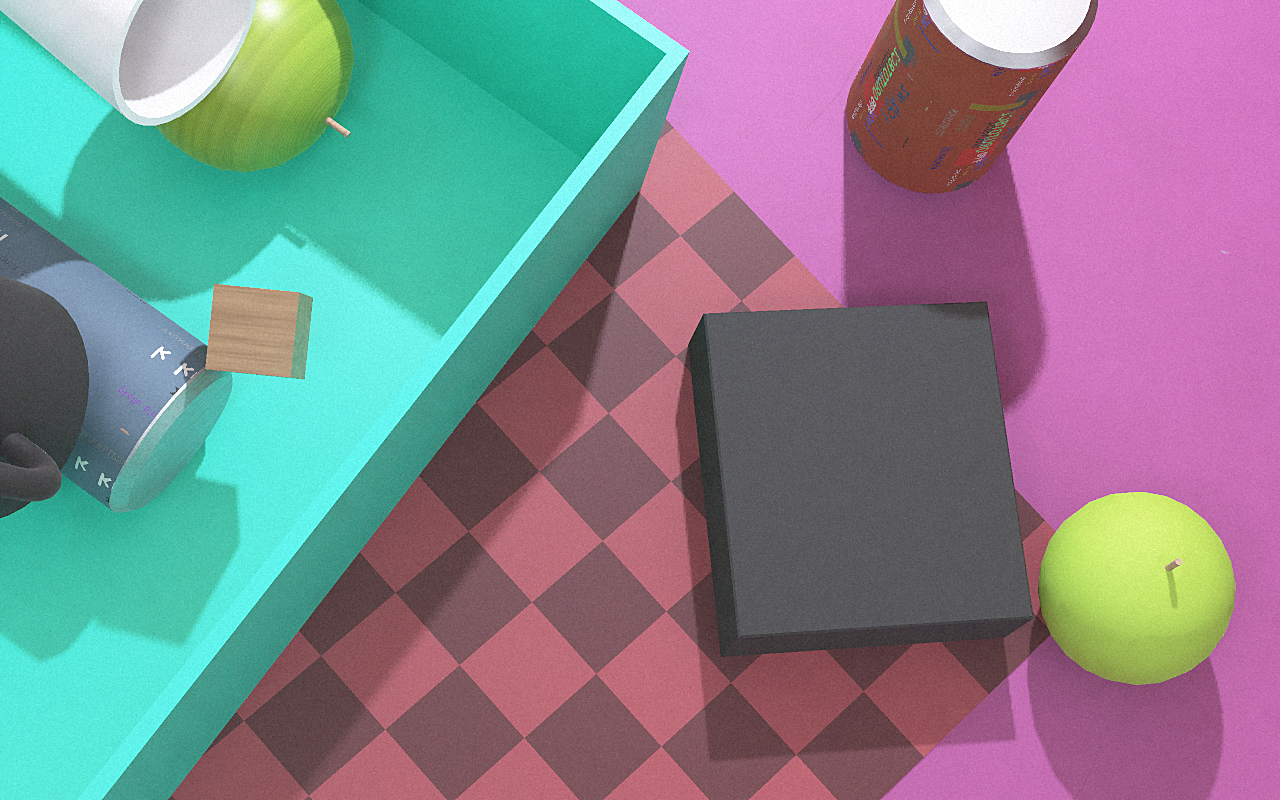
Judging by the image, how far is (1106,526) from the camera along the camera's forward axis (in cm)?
77.8

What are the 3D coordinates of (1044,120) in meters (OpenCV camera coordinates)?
(0.166, -0.115, 0.888)

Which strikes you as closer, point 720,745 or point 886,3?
point 720,745

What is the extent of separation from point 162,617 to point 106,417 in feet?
0.281

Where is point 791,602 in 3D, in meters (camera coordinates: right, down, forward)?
(0.054, 0.072, 0.773)

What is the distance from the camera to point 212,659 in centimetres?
65.8

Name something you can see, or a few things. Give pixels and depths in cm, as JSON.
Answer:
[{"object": "cube", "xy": [259, 331], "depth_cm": 72.6}, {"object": "box", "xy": [856, 478], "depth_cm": 79.0}]

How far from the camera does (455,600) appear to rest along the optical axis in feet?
2.607

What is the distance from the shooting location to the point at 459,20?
81.6cm

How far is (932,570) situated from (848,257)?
0.465 feet

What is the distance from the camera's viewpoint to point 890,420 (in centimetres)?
79.9

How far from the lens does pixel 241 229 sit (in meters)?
0.823

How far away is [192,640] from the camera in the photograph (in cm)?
77.4

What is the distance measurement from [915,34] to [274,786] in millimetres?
353

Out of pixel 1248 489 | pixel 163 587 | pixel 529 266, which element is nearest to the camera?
pixel 529 266

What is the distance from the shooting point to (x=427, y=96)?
2.788 feet

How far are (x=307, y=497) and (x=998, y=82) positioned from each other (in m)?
0.292

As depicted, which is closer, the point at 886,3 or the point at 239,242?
the point at 239,242
